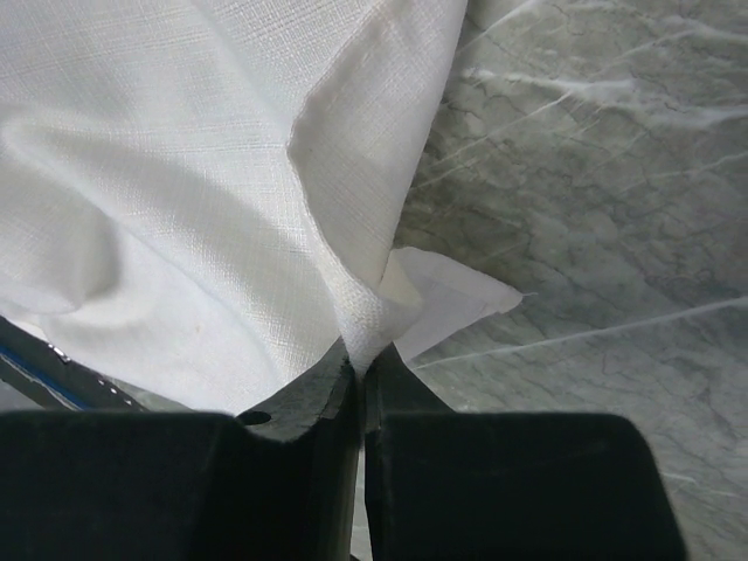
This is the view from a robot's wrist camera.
Which side of the fingers is the cloth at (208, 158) on, and how far over? Answer in a sentence.
=> The lateral shift required before the jaws line up with the cloth is 6.3 cm to the left.
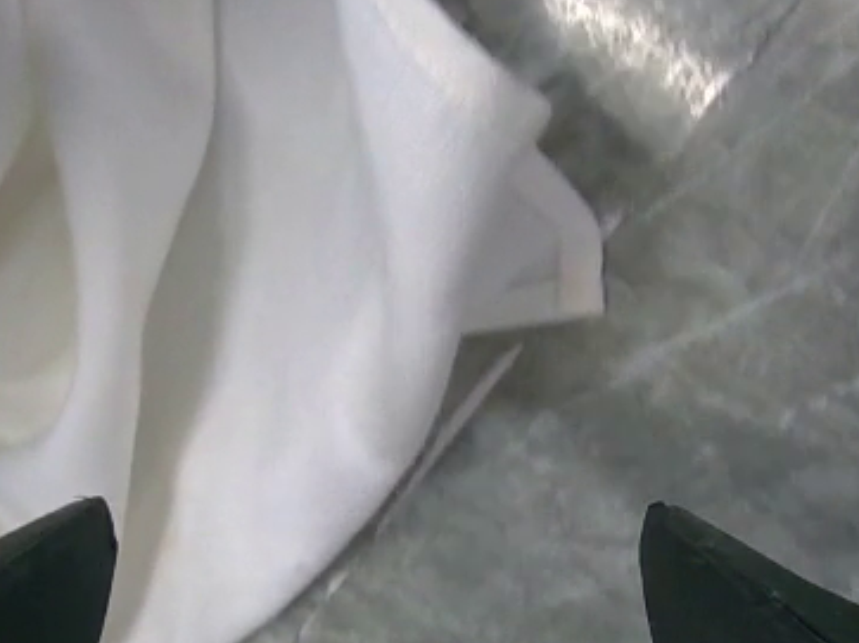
Which side of the fingers is the cloth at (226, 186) on, and how far over? Answer in a sentence.
=> The lateral shift required before the jaws line up with the cloth is 4.0 cm to the left.
